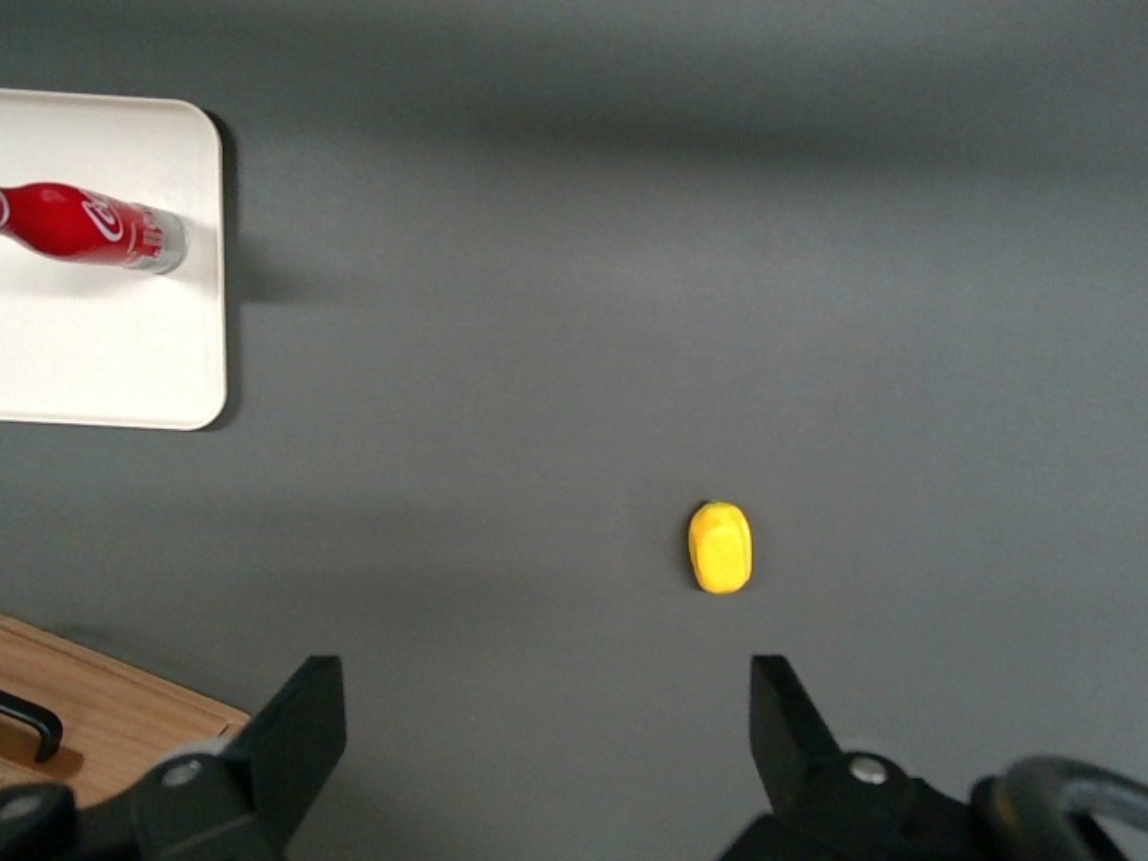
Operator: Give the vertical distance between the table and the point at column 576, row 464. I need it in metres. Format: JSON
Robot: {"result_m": 0.000}
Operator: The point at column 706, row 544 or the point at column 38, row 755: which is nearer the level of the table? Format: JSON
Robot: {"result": "point at column 706, row 544"}
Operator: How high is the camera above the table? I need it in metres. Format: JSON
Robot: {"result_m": 0.586}
